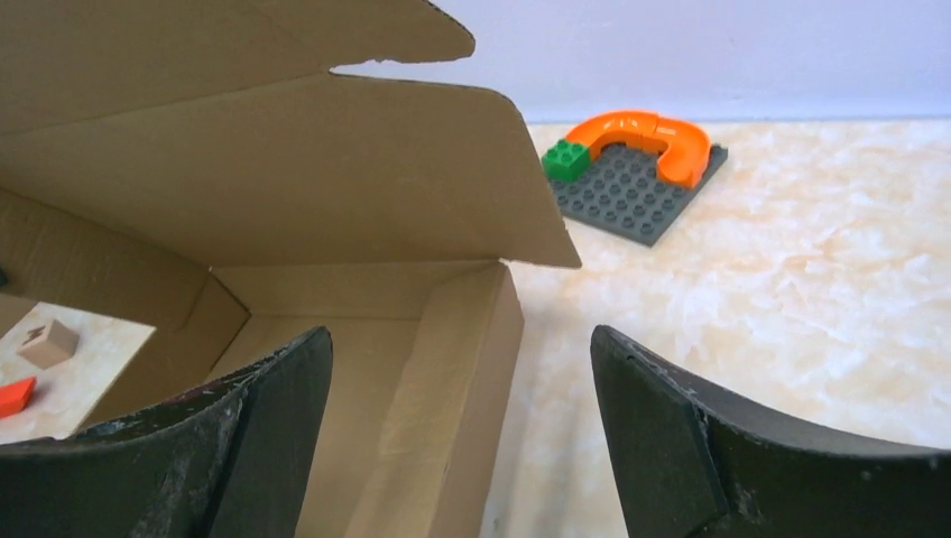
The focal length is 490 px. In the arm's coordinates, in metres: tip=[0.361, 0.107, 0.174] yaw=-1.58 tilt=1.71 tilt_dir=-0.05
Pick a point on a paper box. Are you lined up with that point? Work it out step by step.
Paper box: at (252, 196)
Going straight down, the gripper lands at: (544, 534)
Offset right in the image ≈ -0.116 m
Offset up in the image ≈ 0.119 m
Image right, in the arm's axes = (cos(yaw), sin(yaw)) = (cos(-1.58), sin(-1.58)) = (-0.009, -1.000)
Image up, in the arm's axes = (-sin(yaw), cos(yaw)) = (1.000, -0.009)
Move = offset right × image right + offset up × image up = -0.116 × (-0.009, -1.000) + 0.119 × (1.000, -0.009) = (0.120, 0.115) m
New position = tip + move = (0.361, 0.107) + (0.120, 0.115) = (0.481, 0.222) m
Distance to move = √(0.120² + 0.115²) = 0.166 m
Lined up (within 0.02 m)? 0.166 ≥ 0.02, so no
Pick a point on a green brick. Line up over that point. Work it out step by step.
Green brick: at (565, 159)
Going straight down, the gripper lands at: (544, 534)
Offset right in the image ≈ 0.057 m
Offset up in the image ≈ 0.287 m
Image right, in the arm's axes = (cos(yaw), sin(yaw)) = (cos(-1.58), sin(-1.58)) = (-0.009, -1.000)
Image up, in the arm's axes = (-sin(yaw), cos(yaw)) = (1.000, -0.009)
Move = offset right × image right + offset up × image up = 0.057 × (-0.009, -1.000) + 0.287 × (1.000, -0.009) = (0.286, -0.060) m
New position = tip + move = (0.361, 0.107) + (0.286, -0.060) = (0.647, 0.047) m
Distance to move = √(0.286² + (-0.060)²) = 0.292 m
Lined up before the move (within 0.02 m)? 0.292 ≥ 0.02, so no
